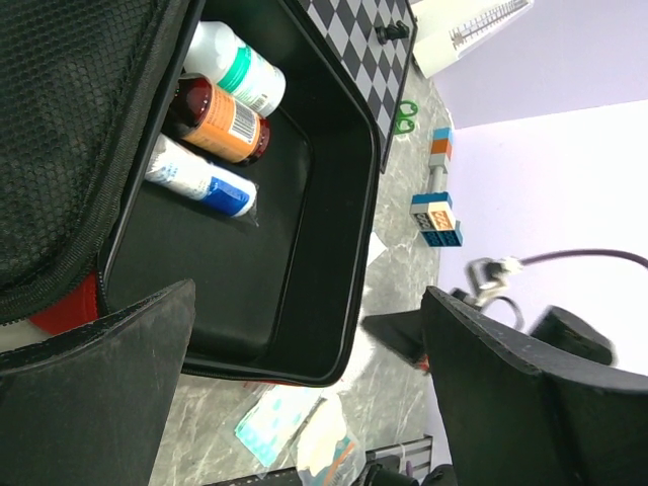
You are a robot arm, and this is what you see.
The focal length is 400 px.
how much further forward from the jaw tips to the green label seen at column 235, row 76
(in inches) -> 7.5in.
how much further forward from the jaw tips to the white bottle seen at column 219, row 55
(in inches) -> 7.4in.
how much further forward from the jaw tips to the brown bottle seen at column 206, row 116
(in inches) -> 5.7in.
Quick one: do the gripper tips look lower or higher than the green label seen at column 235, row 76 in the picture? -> Lower.
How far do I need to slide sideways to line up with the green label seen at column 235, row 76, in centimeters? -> 5.9cm left.
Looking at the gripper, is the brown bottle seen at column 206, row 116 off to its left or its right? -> Left.
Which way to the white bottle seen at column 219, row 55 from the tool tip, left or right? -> Left.
